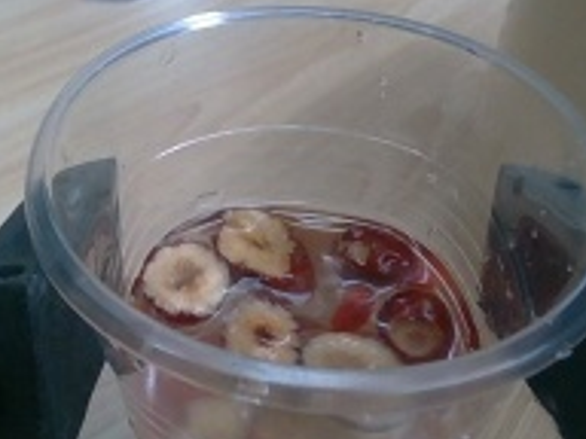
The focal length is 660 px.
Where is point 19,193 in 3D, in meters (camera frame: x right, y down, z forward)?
(-0.088, -0.008, 0.207)

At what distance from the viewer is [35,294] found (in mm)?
72

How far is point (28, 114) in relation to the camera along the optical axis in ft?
0.769

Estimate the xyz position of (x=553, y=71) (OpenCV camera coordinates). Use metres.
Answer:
(0.055, -0.032, 0.144)

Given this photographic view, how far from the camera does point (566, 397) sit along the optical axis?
0.293 feet

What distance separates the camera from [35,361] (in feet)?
0.242

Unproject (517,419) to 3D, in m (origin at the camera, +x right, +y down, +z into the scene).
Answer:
(0.055, 0.049, 0.169)

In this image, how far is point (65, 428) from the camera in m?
0.081

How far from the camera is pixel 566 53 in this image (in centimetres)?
13.9

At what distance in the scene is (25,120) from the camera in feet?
0.760

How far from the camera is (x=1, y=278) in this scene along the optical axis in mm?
71

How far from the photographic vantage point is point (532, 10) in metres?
0.146
